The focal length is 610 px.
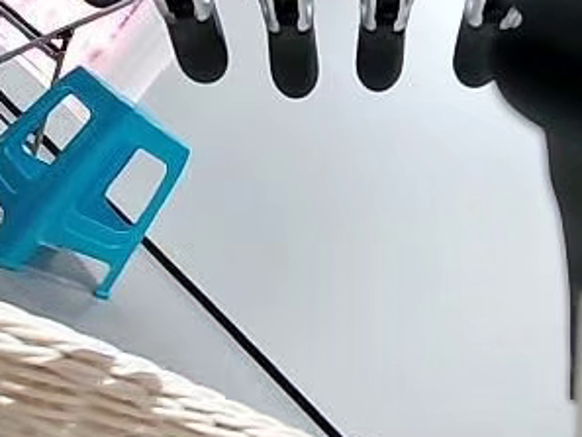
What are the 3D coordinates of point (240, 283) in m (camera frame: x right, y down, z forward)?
(-0.169, 0.215, 2.018)

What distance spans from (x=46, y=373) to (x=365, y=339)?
174.2 centimetres

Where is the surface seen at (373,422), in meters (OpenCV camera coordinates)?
(0.242, 0.602, 1.778)

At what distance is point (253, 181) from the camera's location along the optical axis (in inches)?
84.72

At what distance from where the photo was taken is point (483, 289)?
72.50 inches

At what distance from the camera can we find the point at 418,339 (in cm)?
182.8

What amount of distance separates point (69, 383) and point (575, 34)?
6.36 inches

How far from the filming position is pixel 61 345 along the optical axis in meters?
0.174

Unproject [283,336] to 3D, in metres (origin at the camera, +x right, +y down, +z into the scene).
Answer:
(-0.025, 0.372, 1.913)

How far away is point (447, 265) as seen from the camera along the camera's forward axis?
188.2cm

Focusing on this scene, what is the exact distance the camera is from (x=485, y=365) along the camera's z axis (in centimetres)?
177.6

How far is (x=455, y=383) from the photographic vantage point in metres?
1.773

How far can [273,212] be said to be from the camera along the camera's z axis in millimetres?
2083

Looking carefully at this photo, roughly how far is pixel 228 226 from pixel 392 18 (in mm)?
1948

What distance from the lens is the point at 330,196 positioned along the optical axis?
204.8cm

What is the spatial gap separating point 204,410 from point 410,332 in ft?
5.601
